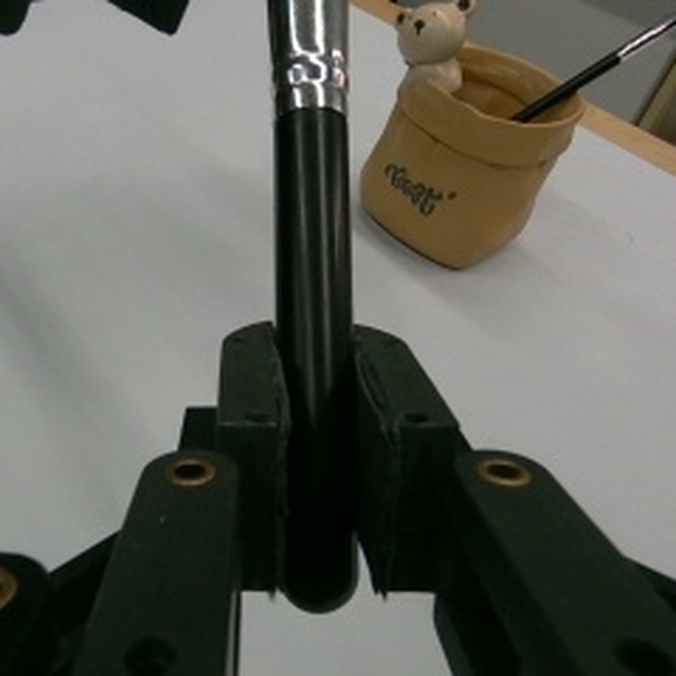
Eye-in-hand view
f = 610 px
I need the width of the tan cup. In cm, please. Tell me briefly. The tan cup: about 7.3 centimeters.
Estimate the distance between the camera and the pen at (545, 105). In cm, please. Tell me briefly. Maybe 27.0 centimeters.
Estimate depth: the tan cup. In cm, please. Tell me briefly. About 26.0 centimeters from the camera.
